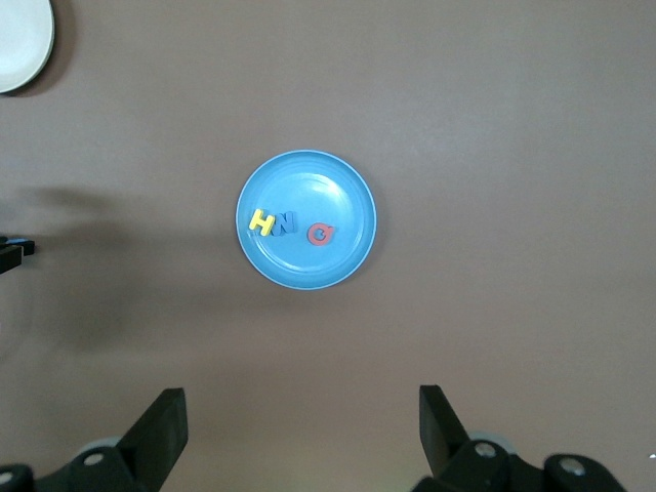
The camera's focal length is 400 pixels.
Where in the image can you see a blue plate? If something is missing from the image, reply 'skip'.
(344, 262)
